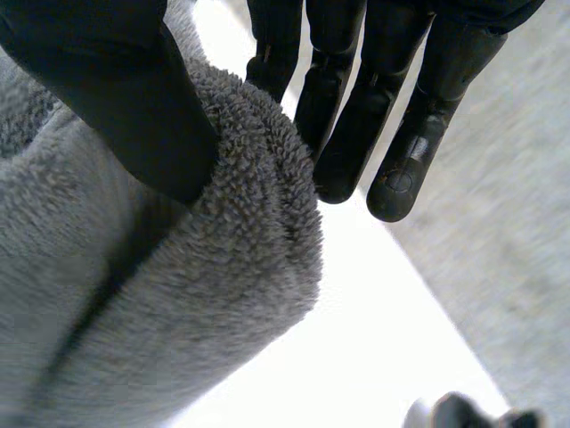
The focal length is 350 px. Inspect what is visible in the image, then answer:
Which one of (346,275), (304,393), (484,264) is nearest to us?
(304,393)

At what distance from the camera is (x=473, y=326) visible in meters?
0.624

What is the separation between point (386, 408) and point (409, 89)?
528 millimetres

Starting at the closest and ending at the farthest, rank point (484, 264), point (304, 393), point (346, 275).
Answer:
point (304, 393), point (346, 275), point (484, 264)

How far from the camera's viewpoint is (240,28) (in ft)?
2.761

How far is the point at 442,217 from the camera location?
2.088 feet

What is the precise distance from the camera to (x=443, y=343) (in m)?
0.574

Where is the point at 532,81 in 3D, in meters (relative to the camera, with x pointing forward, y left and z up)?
(0.536, -0.386, 0.200)

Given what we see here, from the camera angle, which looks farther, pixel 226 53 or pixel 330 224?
pixel 226 53

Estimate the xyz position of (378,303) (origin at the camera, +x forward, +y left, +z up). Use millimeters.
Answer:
(511, -141, -135)

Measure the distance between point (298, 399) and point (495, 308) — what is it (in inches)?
17.62

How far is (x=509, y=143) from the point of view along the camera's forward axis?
1.842ft

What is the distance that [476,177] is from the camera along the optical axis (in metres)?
0.596

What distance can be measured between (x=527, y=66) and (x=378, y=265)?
38.5 cm

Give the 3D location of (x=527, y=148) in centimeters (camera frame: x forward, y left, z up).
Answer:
(54.8, -38.7, 9.9)

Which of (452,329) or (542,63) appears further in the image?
(452,329)

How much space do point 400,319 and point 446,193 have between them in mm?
248

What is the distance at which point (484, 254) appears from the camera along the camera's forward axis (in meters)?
0.601

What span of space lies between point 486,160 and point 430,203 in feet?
0.382

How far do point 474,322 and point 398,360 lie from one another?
250 mm

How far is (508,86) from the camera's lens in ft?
1.818

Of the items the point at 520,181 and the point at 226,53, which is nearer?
the point at 520,181

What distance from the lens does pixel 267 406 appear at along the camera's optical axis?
0.299 metres
